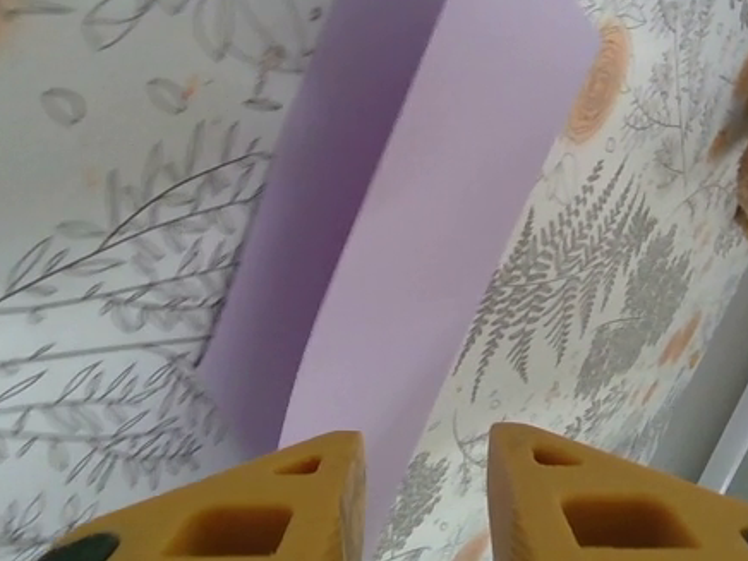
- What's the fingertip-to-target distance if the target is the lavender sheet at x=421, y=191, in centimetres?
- 8.1 centimetres
